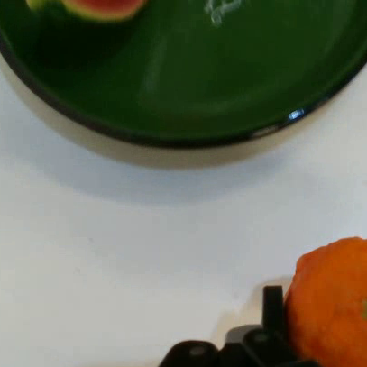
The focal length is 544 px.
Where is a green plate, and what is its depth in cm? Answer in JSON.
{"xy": [243, 81], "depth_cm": 29.8}
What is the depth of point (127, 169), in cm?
29.3
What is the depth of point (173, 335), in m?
0.274
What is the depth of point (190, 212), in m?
0.288
